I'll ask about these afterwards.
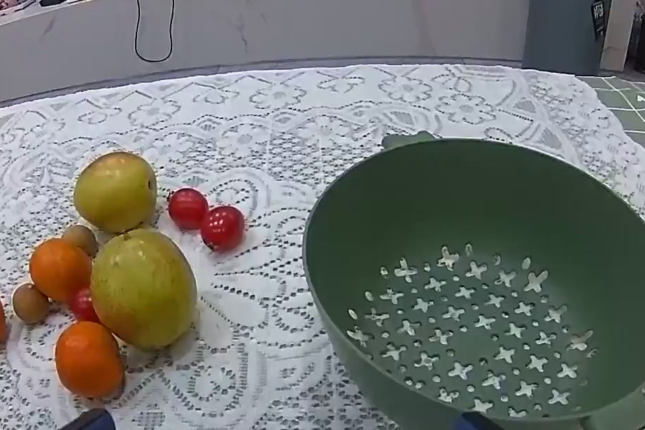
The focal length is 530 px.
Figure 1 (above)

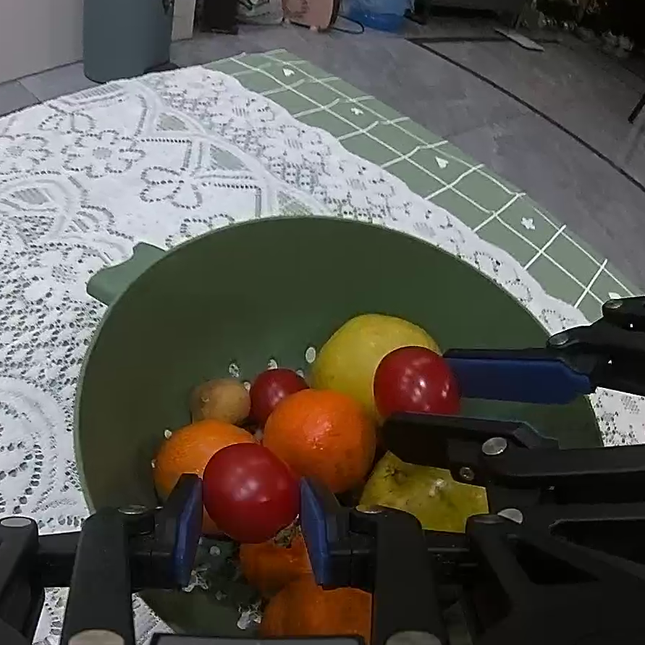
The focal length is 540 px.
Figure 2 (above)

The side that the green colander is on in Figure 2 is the left.
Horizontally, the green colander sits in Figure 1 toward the right.
